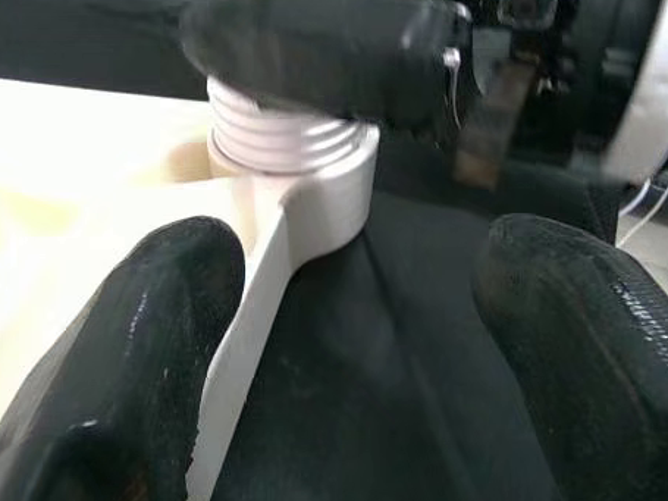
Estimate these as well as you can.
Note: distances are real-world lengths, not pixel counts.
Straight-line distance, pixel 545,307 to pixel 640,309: 1.3 cm.
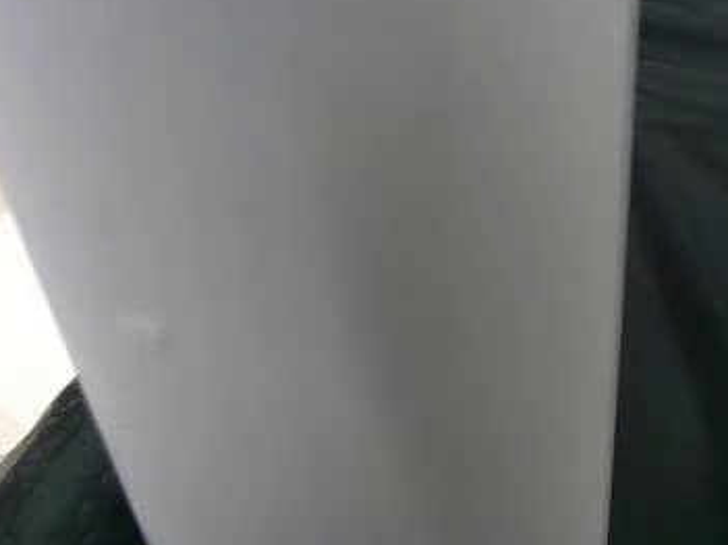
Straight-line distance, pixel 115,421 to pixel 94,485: 0.6 cm.
